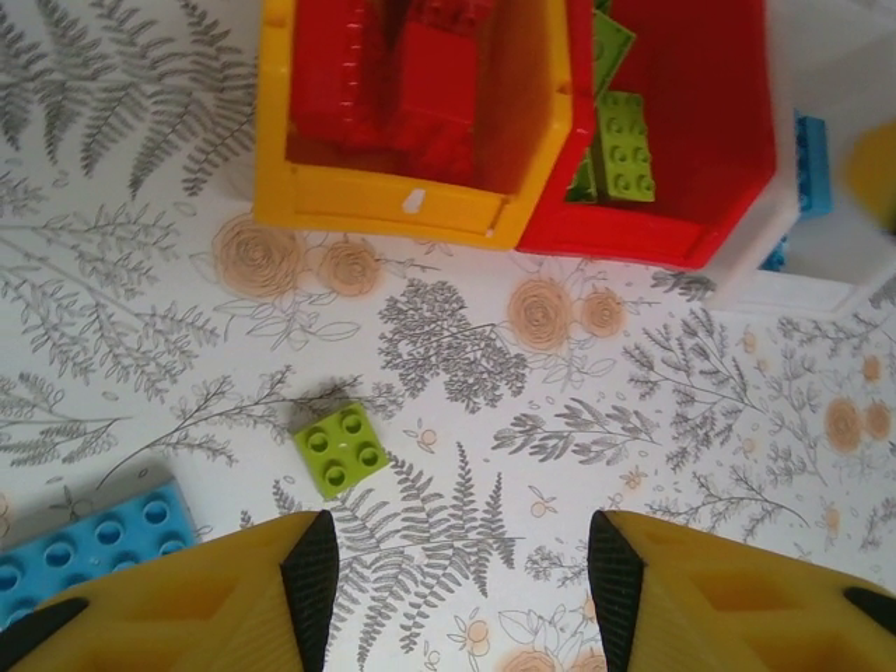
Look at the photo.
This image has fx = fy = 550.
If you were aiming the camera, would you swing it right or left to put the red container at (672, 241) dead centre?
right
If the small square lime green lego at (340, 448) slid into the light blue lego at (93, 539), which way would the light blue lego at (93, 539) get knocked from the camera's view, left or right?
left
